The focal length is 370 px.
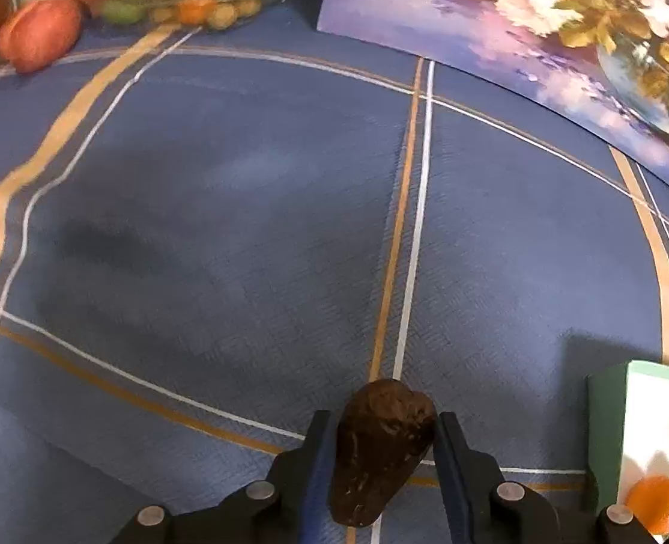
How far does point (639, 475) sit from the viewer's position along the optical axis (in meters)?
0.12

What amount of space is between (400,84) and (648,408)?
0.865ft

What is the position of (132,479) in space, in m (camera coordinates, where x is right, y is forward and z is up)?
(-0.078, 0.105, -0.072)

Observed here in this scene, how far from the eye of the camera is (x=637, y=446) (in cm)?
13.3

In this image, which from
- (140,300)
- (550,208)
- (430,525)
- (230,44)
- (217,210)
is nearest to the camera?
(430,525)

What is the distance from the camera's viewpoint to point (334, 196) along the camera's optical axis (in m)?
0.17

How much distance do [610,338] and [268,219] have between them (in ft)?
0.63

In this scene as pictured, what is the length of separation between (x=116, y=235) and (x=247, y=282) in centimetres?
6.9

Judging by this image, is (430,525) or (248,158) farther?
(248,158)

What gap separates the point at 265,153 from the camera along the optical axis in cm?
18.1

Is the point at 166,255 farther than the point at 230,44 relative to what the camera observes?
No

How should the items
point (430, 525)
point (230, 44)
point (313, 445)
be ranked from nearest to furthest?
1. point (313, 445)
2. point (430, 525)
3. point (230, 44)

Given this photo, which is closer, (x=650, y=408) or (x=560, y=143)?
(x=650, y=408)

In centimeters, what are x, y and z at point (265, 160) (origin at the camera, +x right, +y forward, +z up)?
(-3.5, 17.9, 5.6)

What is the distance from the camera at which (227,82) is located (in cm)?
20.8

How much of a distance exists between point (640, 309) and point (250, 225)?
23.4cm

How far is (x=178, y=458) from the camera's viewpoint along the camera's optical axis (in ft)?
0.37

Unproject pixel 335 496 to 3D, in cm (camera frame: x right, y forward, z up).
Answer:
(-0.1, 10.6, -7.4)

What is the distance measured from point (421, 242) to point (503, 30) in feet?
0.70

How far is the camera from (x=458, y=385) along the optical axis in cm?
14.1

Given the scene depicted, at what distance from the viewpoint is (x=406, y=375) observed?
5.52 inches

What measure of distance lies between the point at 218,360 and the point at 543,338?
14.7 centimetres

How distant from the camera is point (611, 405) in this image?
12.9 cm
